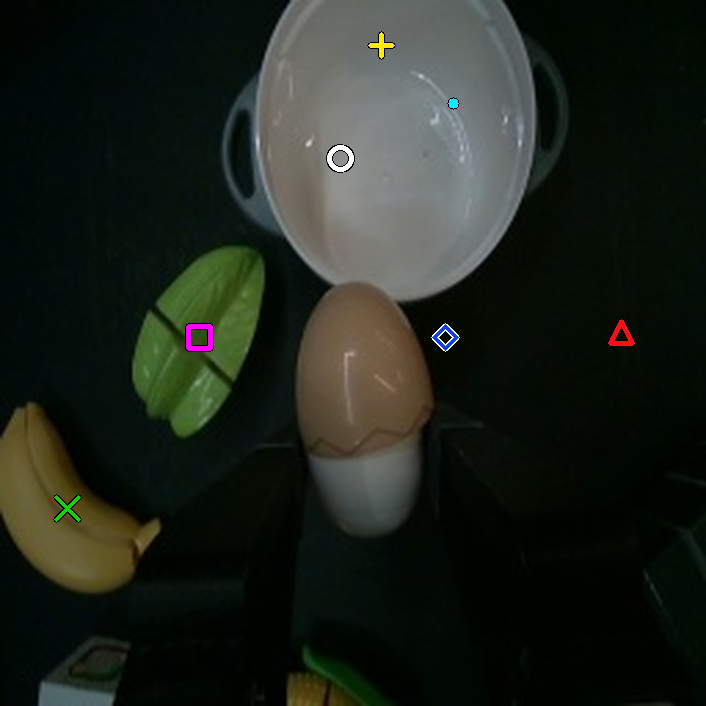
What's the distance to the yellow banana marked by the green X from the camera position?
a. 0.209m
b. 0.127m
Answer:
a
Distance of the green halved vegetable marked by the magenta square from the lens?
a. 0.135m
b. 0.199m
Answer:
b
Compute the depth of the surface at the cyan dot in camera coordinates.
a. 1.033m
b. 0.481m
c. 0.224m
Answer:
c
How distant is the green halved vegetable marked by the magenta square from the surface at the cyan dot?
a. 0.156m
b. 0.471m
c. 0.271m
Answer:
a
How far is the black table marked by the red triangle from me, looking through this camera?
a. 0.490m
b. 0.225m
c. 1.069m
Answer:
b
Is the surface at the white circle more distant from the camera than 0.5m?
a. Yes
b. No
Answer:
b
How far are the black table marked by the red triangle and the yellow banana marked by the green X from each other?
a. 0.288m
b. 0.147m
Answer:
a
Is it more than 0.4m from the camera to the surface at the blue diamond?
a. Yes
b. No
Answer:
b
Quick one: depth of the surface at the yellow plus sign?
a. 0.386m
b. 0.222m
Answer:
b
